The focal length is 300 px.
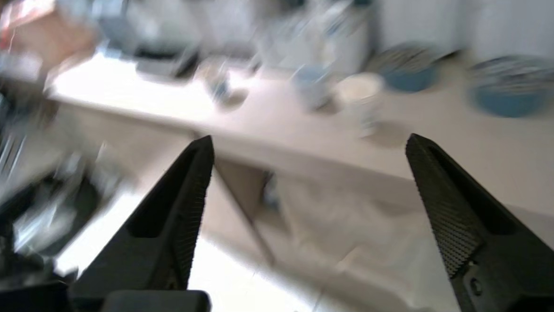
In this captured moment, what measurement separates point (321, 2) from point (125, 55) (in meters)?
0.839

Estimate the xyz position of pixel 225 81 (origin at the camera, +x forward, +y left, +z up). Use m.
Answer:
(0.783, 0.130, 0.189)

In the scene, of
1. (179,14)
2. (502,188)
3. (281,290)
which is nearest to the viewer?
(502,188)

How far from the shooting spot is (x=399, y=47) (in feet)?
2.267

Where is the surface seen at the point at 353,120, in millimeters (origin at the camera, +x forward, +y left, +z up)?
(561, -139, 65)

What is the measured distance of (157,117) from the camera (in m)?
0.874

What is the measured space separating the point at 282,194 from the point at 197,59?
20.12 inches

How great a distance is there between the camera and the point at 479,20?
581 millimetres

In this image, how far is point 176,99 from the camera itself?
919 millimetres

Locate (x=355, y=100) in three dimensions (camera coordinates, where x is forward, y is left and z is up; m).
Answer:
(0.527, -0.134, 0.095)

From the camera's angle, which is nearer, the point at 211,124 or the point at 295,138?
the point at 295,138

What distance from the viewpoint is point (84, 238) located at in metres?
1.785

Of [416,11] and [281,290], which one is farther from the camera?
[281,290]

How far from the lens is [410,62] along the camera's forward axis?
0.643 metres

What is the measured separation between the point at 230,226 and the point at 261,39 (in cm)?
74.7

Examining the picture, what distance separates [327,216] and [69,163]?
1745 millimetres

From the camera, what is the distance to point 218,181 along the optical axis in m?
0.942

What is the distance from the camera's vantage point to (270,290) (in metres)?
1.299

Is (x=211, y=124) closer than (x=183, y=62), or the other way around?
(x=211, y=124)

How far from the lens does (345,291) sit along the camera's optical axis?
44.04 inches

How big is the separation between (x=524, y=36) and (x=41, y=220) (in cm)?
221.7

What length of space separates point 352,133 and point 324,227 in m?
0.456

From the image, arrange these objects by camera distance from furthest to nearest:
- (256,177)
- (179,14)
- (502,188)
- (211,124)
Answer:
(256,177), (179,14), (211,124), (502,188)
